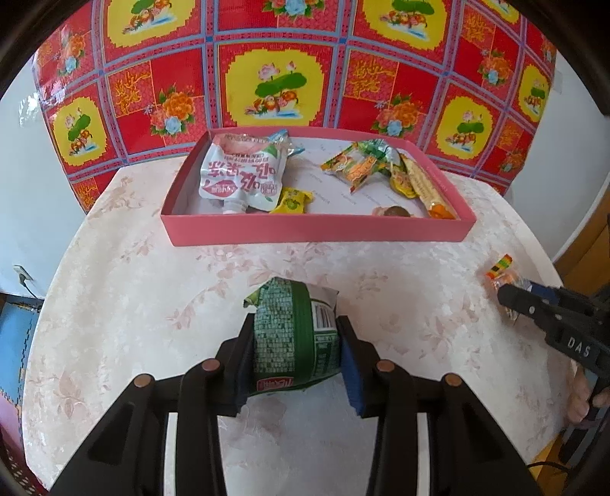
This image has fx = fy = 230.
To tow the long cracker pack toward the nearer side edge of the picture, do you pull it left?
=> No.
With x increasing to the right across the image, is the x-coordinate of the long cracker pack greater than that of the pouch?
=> Yes.
